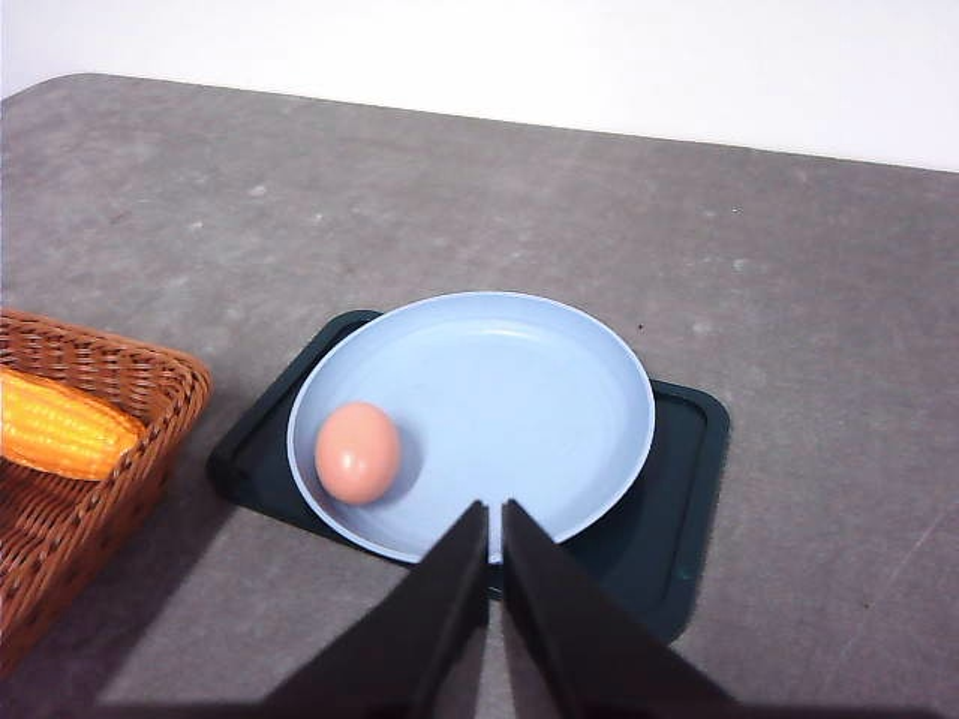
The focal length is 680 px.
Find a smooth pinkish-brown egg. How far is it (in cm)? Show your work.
Location: (358, 451)
Endpoints: (358, 400), (358, 505)
Size in the image = 505 − 400 = 105 px
True size ≈ 5.4 cm
Depth = focal length × true size ÷ size in the image = 680 × 5.4 ÷ 105 = 35.0 cm
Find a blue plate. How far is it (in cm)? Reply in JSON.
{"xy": [493, 393], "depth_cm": 40.5}
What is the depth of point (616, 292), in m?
0.492
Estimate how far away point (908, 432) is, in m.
0.386
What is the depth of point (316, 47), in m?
0.740
